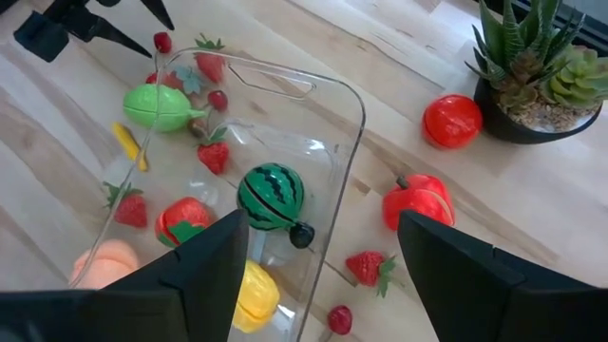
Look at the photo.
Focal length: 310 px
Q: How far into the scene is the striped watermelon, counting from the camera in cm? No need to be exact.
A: approx. 26 cm
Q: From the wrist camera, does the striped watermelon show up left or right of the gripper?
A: left
